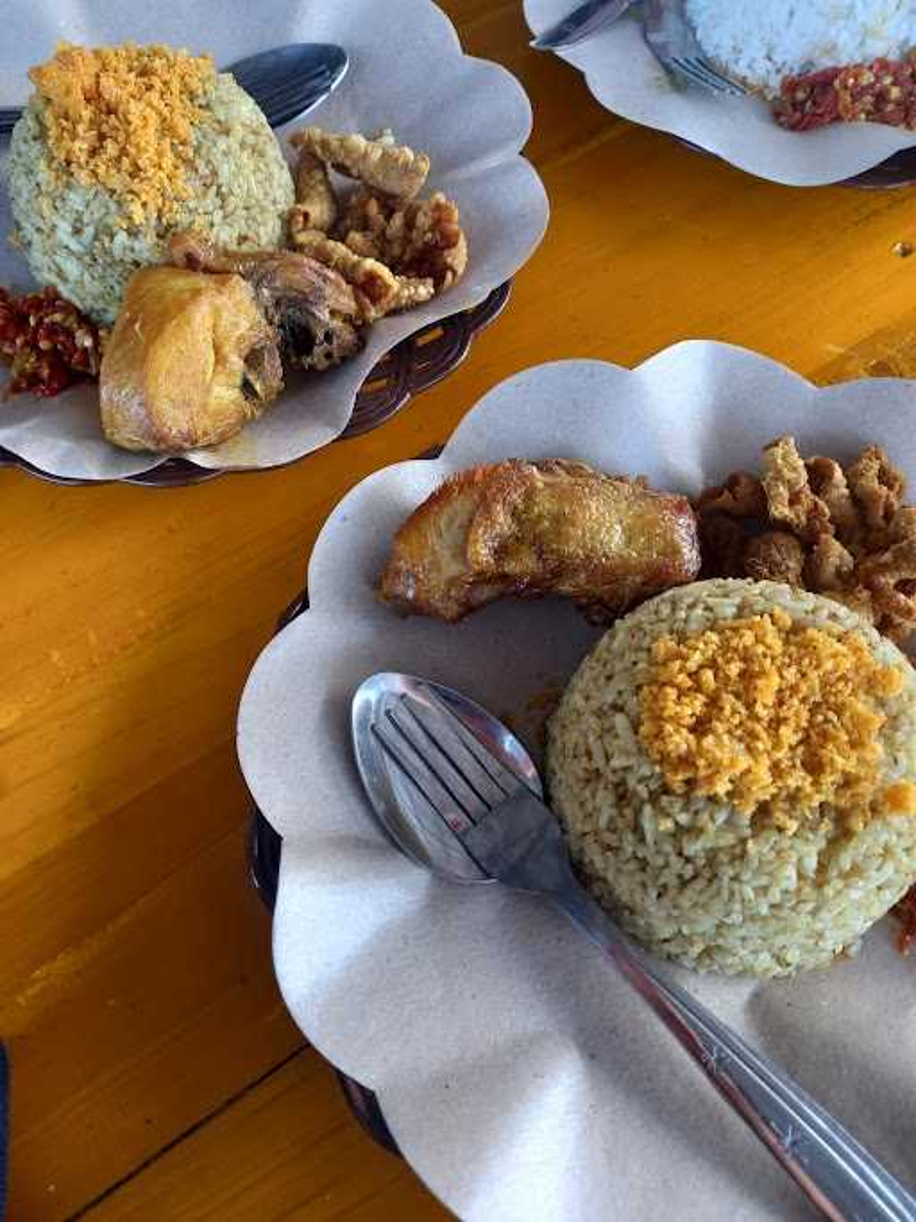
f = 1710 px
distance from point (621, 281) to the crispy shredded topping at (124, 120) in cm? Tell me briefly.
That's roughly 17.6 cm.
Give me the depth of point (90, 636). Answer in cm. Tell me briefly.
52.0 cm.
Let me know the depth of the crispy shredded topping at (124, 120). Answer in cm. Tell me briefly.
Its depth is about 54.5 cm.
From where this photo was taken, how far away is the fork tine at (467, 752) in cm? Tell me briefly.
That's 46.6 cm.
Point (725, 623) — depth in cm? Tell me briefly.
Roughly 45.5 cm.
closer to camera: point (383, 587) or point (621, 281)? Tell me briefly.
Point (383, 587), I think.
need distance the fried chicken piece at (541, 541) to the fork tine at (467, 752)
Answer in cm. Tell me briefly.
About 6.3 cm apart.
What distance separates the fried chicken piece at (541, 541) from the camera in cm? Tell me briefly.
I'd estimate 47.7 cm.
